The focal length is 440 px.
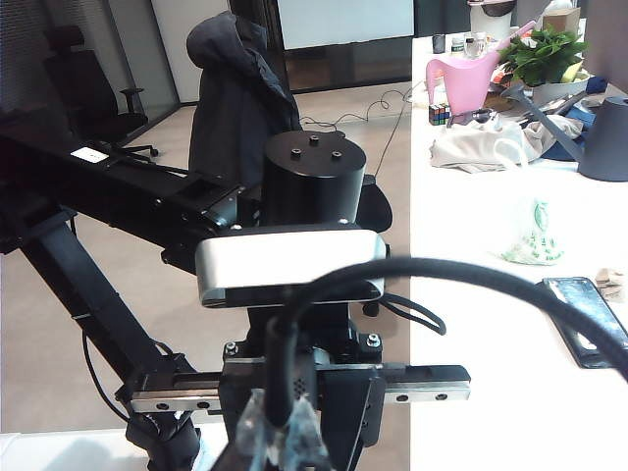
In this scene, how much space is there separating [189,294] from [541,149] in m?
1.647

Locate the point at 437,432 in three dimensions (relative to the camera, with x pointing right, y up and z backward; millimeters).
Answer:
(144, -244, -551)

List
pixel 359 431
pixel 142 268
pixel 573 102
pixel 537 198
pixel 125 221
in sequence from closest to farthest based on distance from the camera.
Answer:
pixel 359 431, pixel 125 221, pixel 537 198, pixel 573 102, pixel 142 268

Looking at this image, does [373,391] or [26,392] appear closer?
[373,391]

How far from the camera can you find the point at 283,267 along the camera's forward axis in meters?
0.175

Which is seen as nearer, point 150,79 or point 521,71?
point 521,71

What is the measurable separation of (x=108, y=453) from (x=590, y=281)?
2.480 feet

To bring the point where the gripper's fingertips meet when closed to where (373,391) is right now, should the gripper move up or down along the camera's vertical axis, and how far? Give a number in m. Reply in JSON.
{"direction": "down", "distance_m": 0.040}

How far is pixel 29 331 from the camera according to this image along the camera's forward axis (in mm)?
2149

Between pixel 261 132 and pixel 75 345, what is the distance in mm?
1332

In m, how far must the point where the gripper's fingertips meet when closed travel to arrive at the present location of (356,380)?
0.127

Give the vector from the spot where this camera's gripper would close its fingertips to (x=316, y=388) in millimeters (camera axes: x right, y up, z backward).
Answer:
(7, -37, -119)

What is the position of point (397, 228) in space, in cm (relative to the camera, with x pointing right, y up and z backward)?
(43.0, 3.3, -244.7)

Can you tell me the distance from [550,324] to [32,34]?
166.15 inches

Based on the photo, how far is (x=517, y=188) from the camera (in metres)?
1.064

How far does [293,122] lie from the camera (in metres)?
1.540

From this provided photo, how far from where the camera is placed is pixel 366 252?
18.0cm

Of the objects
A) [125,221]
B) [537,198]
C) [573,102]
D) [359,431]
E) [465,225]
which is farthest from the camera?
[573,102]

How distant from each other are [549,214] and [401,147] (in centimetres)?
284.5

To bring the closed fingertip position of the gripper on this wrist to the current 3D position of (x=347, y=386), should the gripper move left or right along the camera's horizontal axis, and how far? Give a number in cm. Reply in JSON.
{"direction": "right", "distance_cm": 2.2}

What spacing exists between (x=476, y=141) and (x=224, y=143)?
80.3 centimetres

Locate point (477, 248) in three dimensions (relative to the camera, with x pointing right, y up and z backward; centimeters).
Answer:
(30.9, -2.9, -87.7)

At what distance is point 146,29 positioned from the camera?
4.900 m

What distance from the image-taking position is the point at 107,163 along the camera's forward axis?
0.357m

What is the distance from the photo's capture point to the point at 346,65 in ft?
16.417

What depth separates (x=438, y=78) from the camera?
172.5 centimetres

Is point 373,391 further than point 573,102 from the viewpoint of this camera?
No
